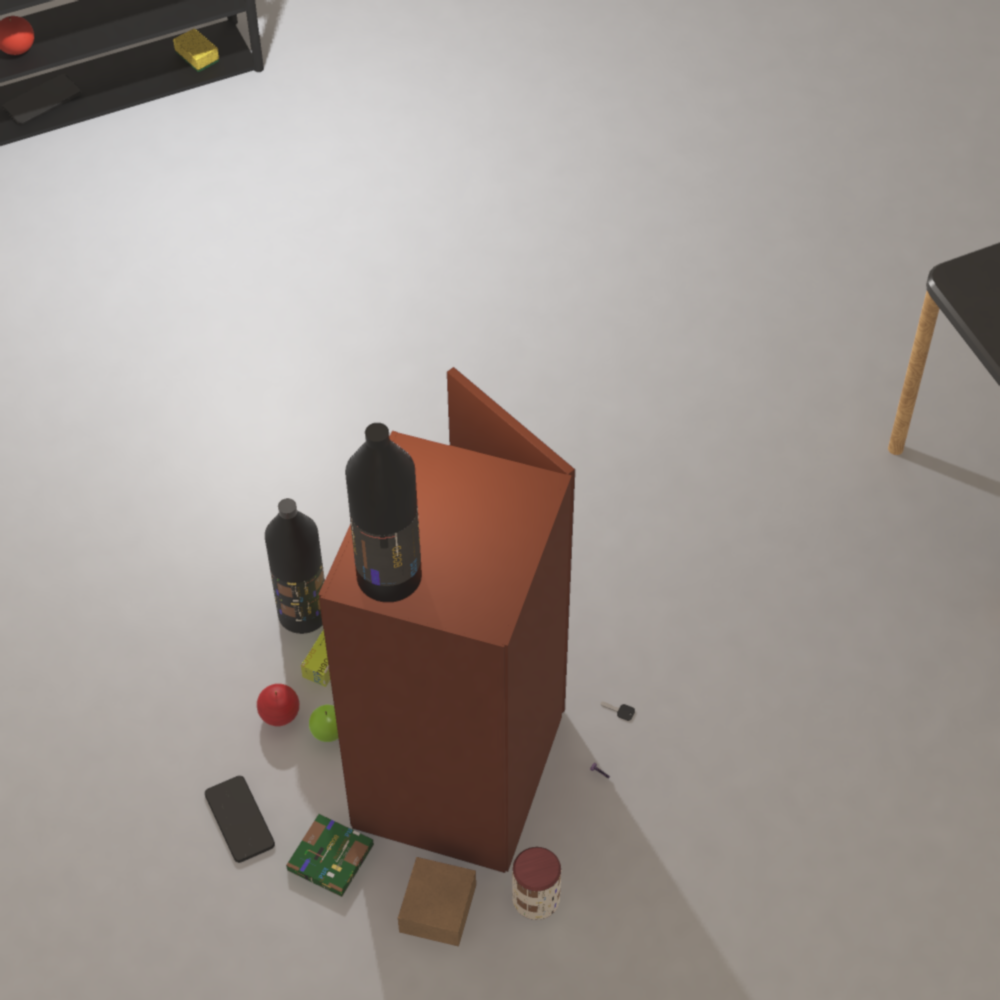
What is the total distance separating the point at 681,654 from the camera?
3.425m

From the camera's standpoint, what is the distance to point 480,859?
3176 mm

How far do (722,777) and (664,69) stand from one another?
168.7 cm

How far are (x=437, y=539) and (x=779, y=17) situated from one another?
2.081 metres

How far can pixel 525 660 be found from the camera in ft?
9.269

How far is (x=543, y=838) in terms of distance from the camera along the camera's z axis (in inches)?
126.90

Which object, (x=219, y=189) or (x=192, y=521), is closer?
(x=192, y=521)

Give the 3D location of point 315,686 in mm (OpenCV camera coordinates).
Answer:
(-309, 312, 3391)

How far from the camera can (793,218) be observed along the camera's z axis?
402.5cm

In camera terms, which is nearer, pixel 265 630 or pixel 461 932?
pixel 461 932

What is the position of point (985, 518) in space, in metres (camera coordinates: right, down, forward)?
(0.860, 0.033, 3.590)

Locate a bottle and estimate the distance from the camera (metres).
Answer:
(295, 568), 3.294 metres

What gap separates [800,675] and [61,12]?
2045 mm

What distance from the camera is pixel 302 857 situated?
318.3 centimetres

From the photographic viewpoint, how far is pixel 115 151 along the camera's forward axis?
4.145m

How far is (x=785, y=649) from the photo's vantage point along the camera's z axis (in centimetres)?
343.0

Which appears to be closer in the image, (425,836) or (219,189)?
(425,836)

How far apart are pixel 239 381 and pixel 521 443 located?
1056mm
